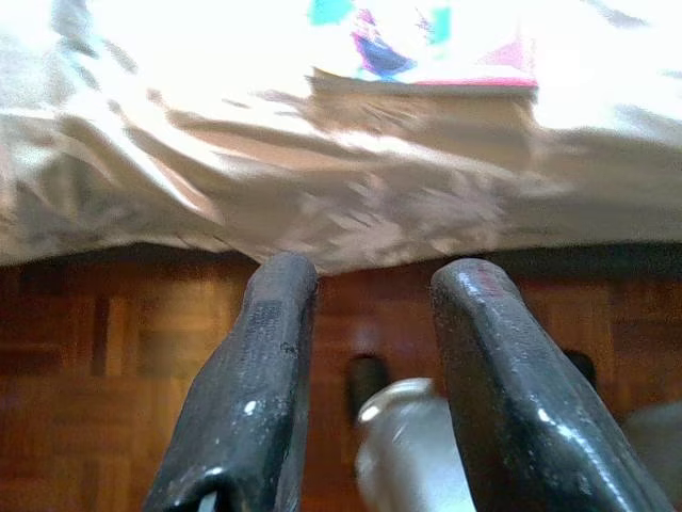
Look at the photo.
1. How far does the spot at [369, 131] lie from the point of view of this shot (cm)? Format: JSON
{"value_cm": 23.5}
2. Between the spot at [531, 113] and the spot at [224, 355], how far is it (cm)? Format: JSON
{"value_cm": 21.9}
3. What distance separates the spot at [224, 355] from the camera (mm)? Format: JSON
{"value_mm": 65}
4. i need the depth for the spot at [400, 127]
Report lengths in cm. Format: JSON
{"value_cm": 23.3}
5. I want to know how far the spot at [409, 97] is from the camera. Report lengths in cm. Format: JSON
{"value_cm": 22.3}
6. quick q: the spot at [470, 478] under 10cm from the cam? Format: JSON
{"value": true}
